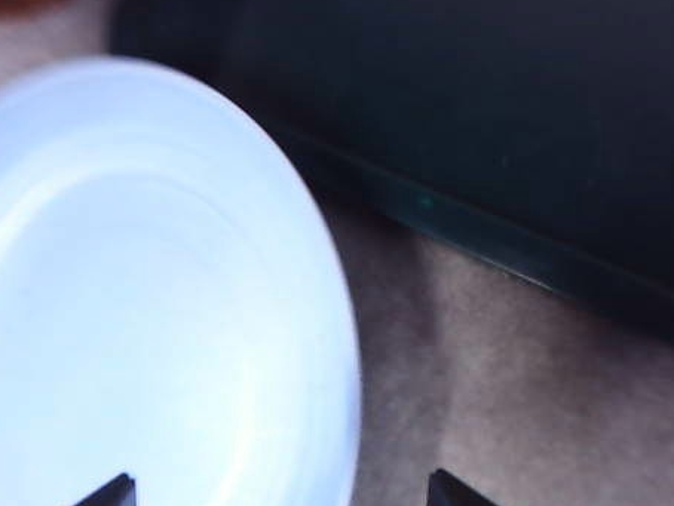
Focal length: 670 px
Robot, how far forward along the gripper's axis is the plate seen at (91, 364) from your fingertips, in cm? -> Roughly 10.4 cm
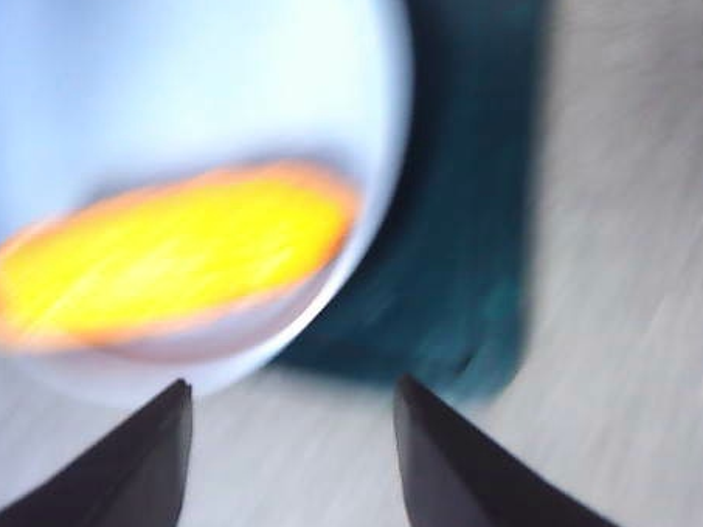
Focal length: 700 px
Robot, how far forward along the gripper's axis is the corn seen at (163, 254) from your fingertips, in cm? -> Roughly 9.5 cm
